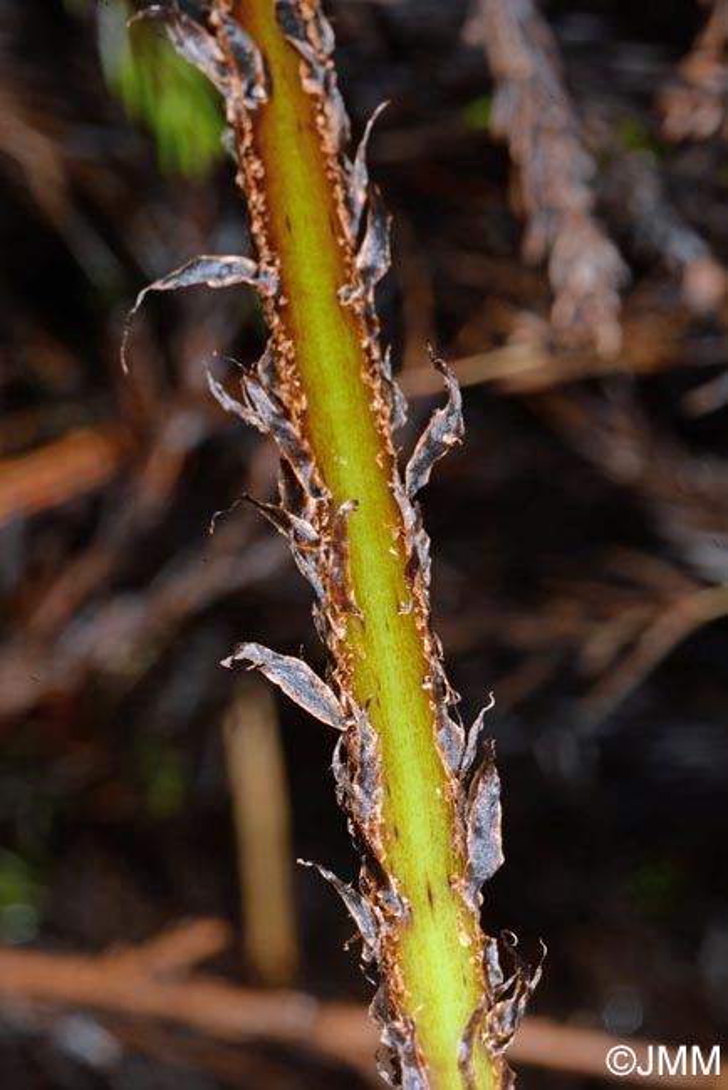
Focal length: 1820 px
Q: What is the true length of the shriveled brown scale at (x=482, y=827), not its size in pixels?
A: 0.4 in
